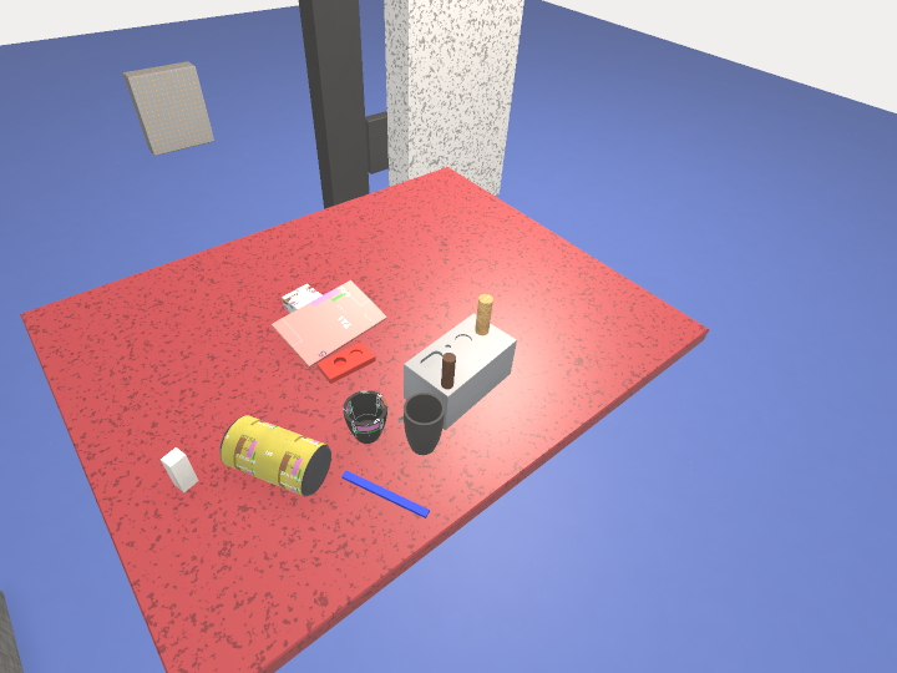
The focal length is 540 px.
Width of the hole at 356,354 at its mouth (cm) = 2.0
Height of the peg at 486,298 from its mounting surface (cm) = 6.2
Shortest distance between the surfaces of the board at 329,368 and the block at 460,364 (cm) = 8.4
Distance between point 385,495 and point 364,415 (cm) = 12.1
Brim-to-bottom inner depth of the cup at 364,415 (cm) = 4.8
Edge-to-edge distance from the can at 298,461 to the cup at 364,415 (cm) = 3.7
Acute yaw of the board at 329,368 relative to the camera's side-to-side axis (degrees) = 39
